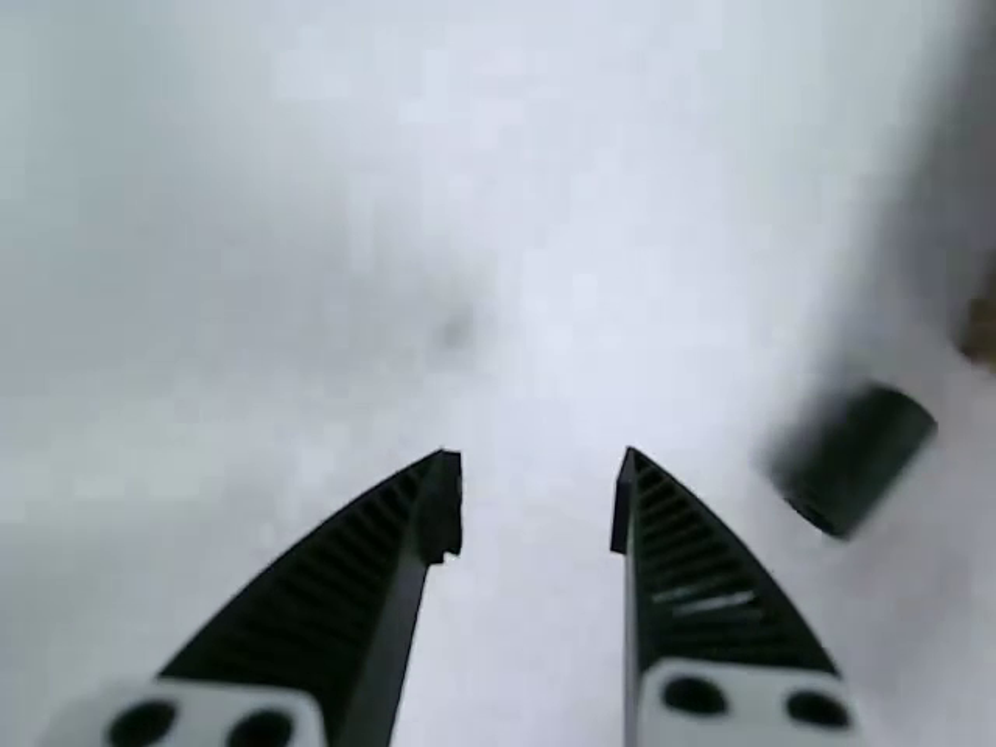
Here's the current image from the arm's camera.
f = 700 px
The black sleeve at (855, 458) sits 6.9 in from the camera.
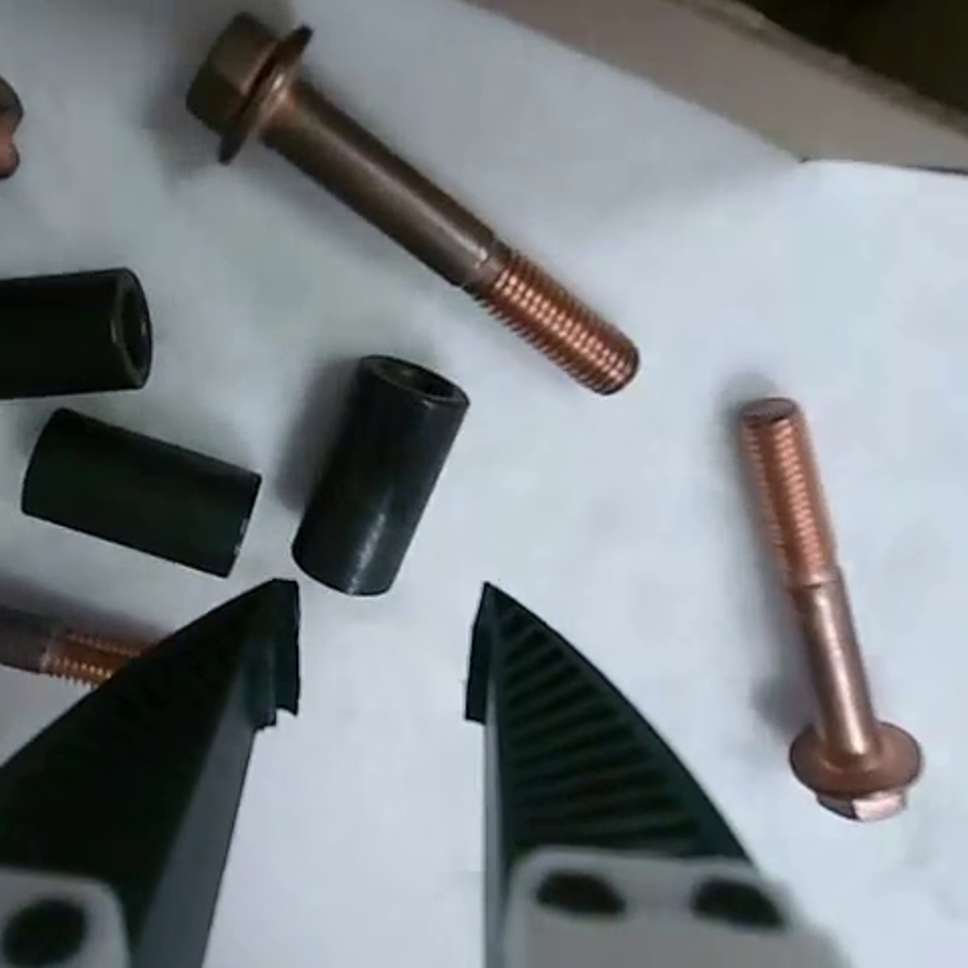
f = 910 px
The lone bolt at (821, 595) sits 5.9 in from the camera.
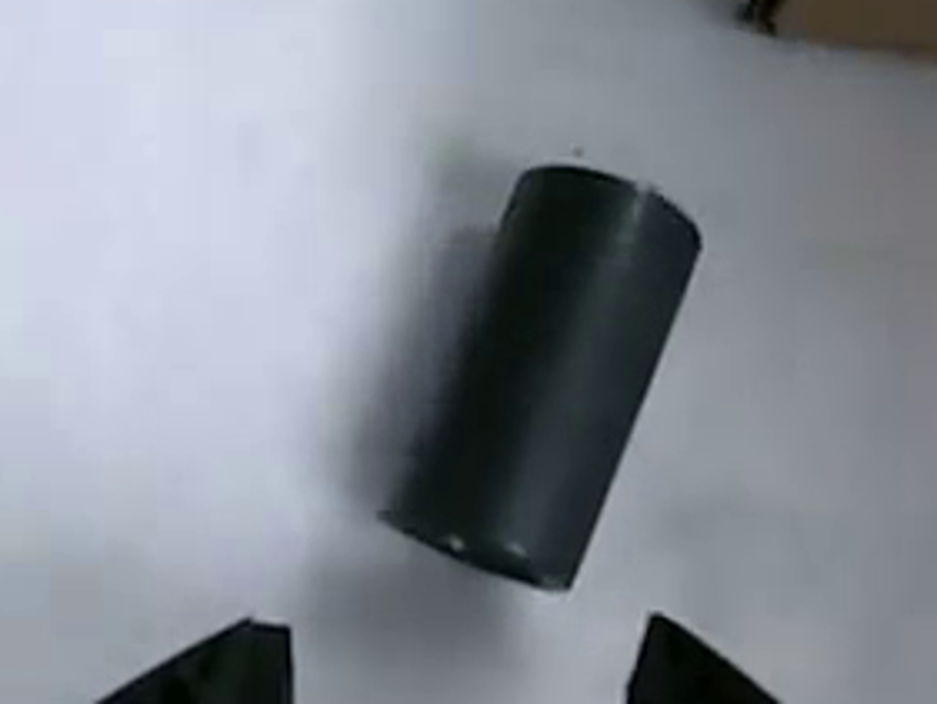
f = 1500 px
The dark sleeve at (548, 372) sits 5.8 in from the camera.
